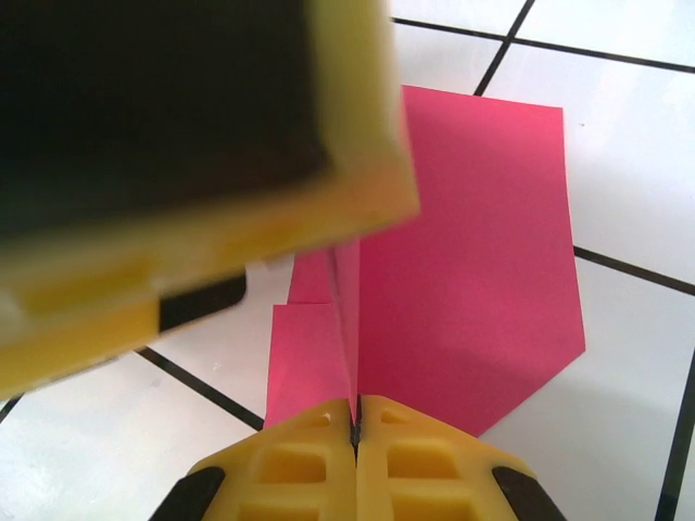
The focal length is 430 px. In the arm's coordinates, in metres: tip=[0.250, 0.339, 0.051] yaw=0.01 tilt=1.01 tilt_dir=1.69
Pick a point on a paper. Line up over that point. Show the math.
Paper: pixel (467, 292)
Going straight down, the gripper lands at: (381, 449)
Error right in the picture: about 0.031 m
Error up in the picture: about 0.049 m
Picture right, in the arm's axes = (cos(yaw), sin(yaw)) = (cos(0.01), sin(0.01)) = (1.000, 0.010)
Picture up, in the arm's axes = (-sin(yaw), cos(yaw)) = (-0.010, 1.000)
Move = error right * picture right + error up * picture up = 0.031 * (1.000, 0.010) + 0.049 * (-0.010, 1.000) = (0.031, 0.049) m
Goal = tip + move = (0.250, 0.339) + (0.031, 0.049) = (0.281, 0.388) m
Distance to move = sqrt(0.031^2 + 0.049^2) = 0.058 m
Lined up already (within 0.02 m)? 0.058 >= 0.02, so no
